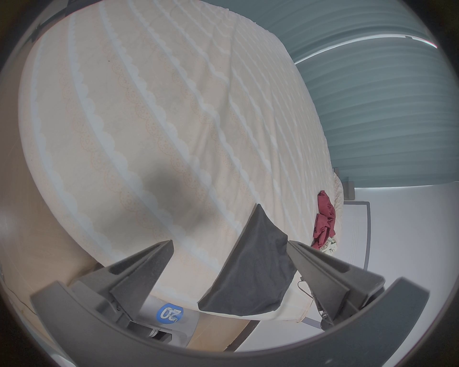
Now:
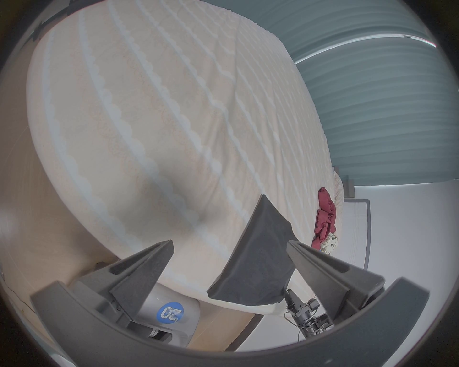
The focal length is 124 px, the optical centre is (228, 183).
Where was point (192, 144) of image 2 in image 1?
[178, 155]
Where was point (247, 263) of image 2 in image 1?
[239, 275]
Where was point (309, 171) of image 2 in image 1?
[308, 175]
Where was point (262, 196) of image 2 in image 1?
[257, 206]
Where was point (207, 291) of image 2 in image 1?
[198, 303]
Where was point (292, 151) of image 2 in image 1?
[290, 156]
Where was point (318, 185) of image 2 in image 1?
[318, 189]
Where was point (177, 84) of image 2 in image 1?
[163, 89]
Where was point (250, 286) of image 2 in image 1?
[243, 297]
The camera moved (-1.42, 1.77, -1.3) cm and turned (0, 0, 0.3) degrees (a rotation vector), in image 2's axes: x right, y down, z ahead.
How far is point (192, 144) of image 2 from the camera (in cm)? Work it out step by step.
In image 1: (178, 155)
Lens distortion: small
Without the rotation = (178, 155) rotated by (0, 0, -0.3) degrees = (178, 155)
Parallax in x = 178 - 192 = -14 px
Pixels from centre = 178 - 228 = -50 px
Depth = (focal length * move right - pixels from centre * move ahead) / parallax = (124 * (-1.42) - (-50) * (-1.3)) / (-14) = (-176.08 - 65) / (-14) = -241.08 / (-14) = 17.2 cm
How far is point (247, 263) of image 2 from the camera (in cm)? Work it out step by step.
In image 1: (239, 275)
Lens distortion: too large to triangulate
Depth ~ 20.3 cm
